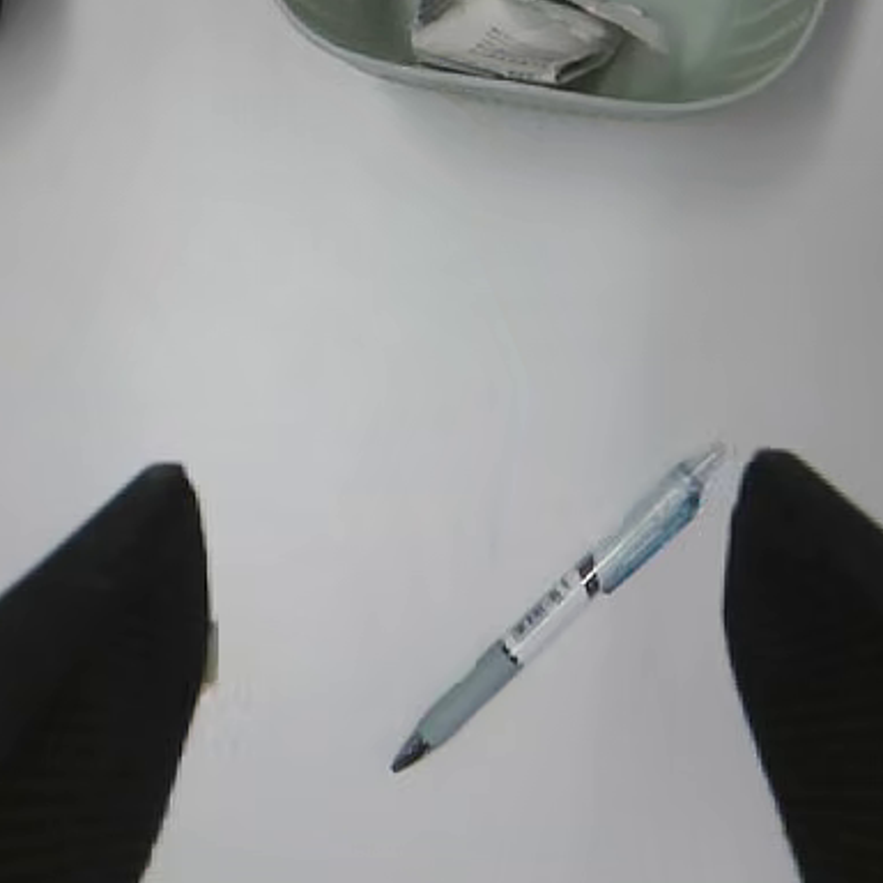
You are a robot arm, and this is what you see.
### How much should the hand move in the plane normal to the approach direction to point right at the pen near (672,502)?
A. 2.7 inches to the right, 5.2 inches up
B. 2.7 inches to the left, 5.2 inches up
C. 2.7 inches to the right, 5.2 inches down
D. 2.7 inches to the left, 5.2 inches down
C

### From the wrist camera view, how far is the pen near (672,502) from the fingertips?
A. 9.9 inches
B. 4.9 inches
A

